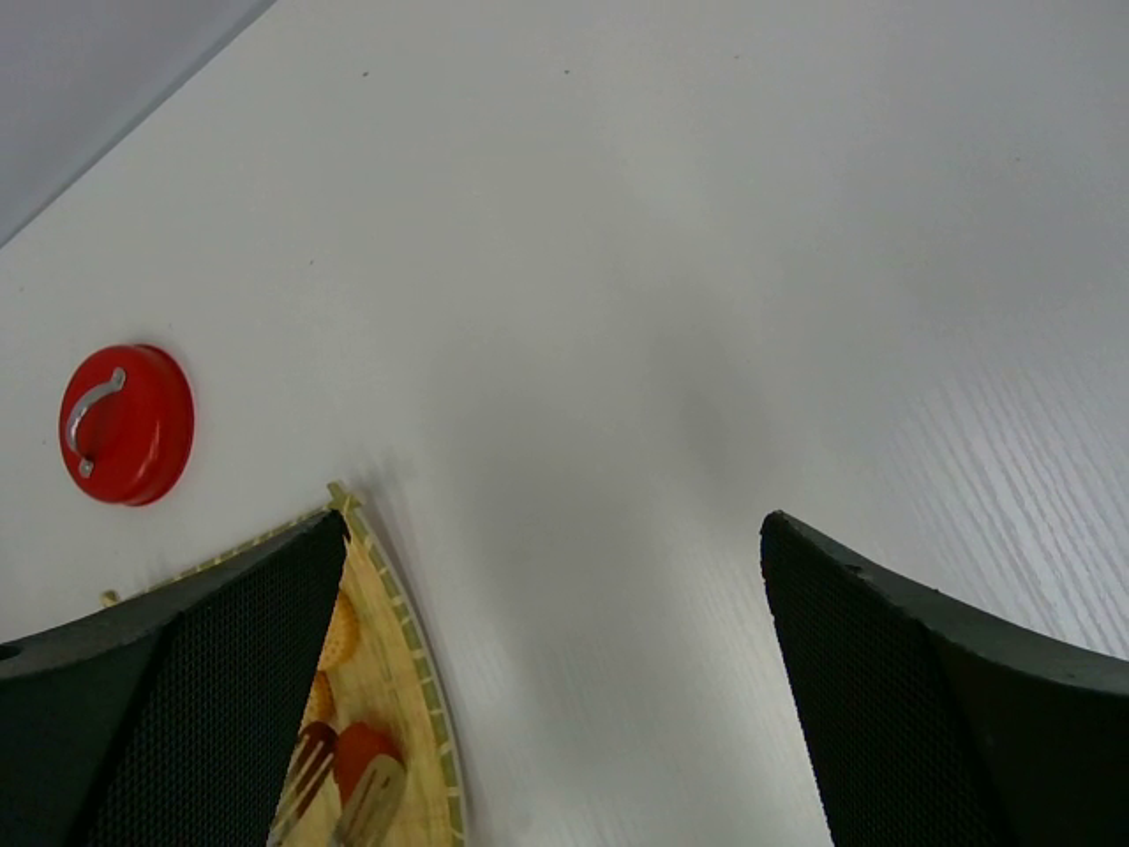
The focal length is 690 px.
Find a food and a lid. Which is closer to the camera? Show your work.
Food: pixel (343, 636), depth ≈ 37.1 cm
Lid: pixel (127, 397), depth ≈ 44.0 cm
Compare the depths: 37.1 < 44.0
Closer to the camera: food
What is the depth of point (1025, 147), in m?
0.274
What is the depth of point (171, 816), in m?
0.085
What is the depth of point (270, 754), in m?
0.112
